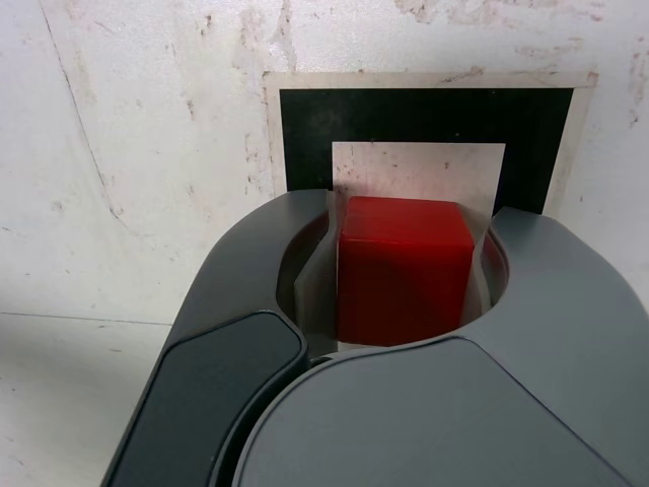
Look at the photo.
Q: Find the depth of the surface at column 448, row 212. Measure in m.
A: 0.137
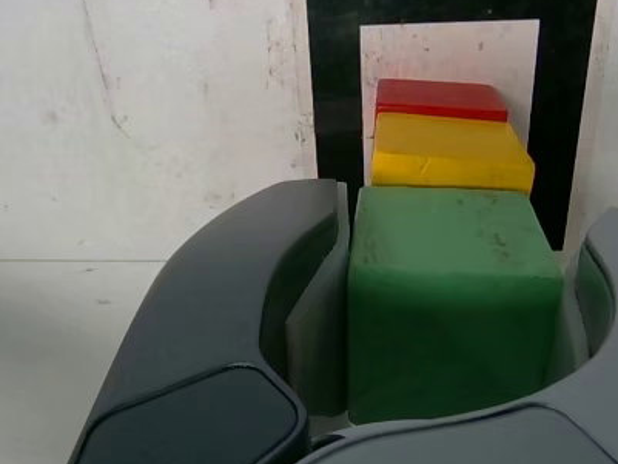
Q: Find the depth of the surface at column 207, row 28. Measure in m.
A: 0.216
